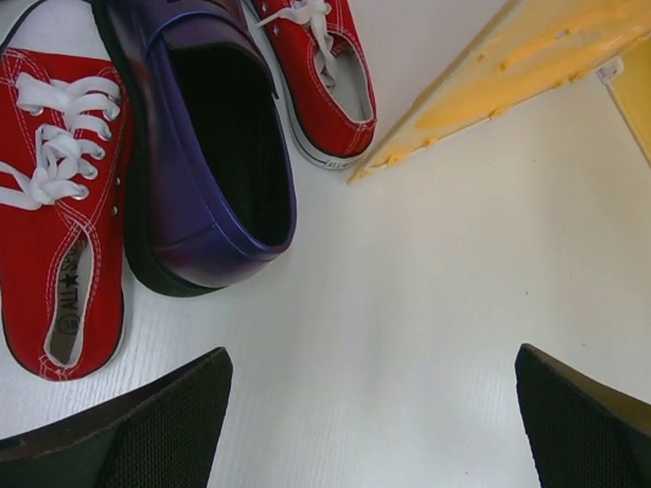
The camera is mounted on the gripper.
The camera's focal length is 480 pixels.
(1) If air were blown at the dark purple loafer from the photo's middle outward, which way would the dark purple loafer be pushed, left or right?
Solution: left
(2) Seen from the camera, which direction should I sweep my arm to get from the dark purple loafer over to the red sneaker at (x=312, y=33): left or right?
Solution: right
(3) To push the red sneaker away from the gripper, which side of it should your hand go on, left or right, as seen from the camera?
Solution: right
